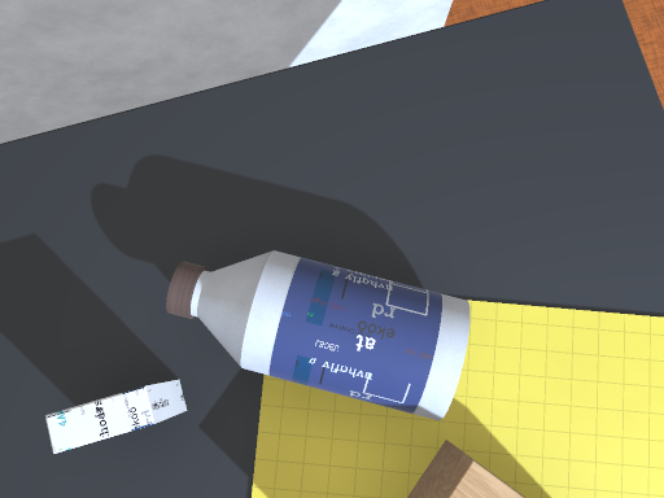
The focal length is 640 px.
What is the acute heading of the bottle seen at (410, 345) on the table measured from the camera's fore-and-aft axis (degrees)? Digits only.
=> 76
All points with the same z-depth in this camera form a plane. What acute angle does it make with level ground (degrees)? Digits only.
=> 9
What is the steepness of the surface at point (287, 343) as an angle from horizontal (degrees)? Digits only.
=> 25
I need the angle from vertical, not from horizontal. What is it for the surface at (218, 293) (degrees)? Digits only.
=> 56
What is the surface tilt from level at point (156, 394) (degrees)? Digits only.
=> 90
